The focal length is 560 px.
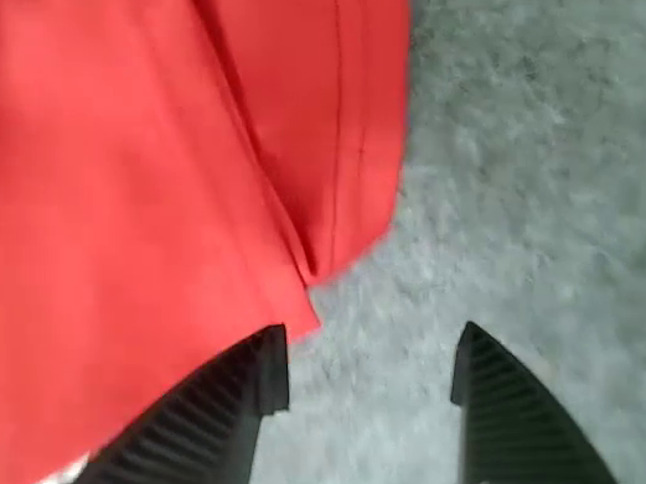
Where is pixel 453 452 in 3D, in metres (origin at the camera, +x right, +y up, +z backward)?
(0.043, -0.069, -0.184)

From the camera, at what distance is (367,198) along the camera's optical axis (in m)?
0.153

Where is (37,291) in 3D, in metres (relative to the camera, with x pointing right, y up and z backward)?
(-0.064, -0.011, -0.125)

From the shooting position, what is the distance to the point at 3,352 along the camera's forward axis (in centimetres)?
12.3

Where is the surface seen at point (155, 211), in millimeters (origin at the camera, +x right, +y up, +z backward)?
(-40, 7, -135)

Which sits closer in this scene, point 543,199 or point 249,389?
point 249,389

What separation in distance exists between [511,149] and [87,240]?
0.112 m

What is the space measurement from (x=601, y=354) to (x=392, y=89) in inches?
4.05

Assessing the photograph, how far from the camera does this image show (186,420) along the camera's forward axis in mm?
98

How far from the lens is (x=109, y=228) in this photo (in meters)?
0.131

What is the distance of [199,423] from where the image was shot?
9.8 cm

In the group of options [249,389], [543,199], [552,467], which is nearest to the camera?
[552,467]

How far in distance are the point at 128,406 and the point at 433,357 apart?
0.294 ft

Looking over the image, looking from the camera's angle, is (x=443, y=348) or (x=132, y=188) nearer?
(x=132, y=188)

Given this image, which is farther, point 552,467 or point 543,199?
point 543,199

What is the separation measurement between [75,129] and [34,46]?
0.060ft

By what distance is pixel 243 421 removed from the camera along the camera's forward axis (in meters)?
0.103

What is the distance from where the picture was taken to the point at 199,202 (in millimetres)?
138

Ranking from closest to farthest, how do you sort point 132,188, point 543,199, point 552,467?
point 552,467 < point 132,188 < point 543,199

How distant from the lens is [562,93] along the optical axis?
0.150 metres

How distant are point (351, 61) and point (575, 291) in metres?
0.093

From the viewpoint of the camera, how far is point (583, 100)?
15.0cm

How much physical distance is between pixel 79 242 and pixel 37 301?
0.016 meters
